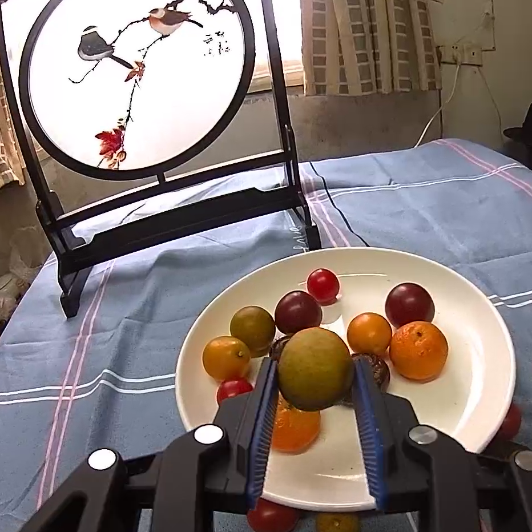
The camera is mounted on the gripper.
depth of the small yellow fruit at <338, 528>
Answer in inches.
Its depth is about 6.2 in.
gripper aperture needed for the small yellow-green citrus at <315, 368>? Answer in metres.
Somewhere near 0.024 m.
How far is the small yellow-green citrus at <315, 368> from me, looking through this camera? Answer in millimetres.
I'd say 108 mm.
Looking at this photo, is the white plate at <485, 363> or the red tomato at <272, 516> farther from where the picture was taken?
The white plate lies farther out.
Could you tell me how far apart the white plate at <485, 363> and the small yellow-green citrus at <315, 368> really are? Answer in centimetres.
The distance is about 18.6 cm.
